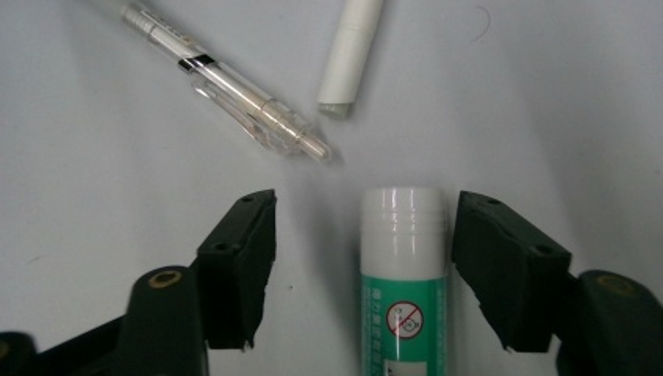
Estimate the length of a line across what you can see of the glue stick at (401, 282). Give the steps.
Physical size ≈ 2.3 cm
Opposite edges: (363, 282), (444, 282)
Size in the image = 444 - 363 = 81 px
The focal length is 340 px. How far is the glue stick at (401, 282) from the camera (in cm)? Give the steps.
Depth = focal length * physical size / size in the image = 340 * 2.3 / 81 = 9.7 cm
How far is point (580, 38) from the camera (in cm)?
11.3
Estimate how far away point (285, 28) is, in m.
0.128
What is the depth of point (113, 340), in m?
0.061
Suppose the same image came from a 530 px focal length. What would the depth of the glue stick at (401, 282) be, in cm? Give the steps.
Depth = focal length * physical size / size in the image = 530 * 2.3 / 81 = 15.0 cm
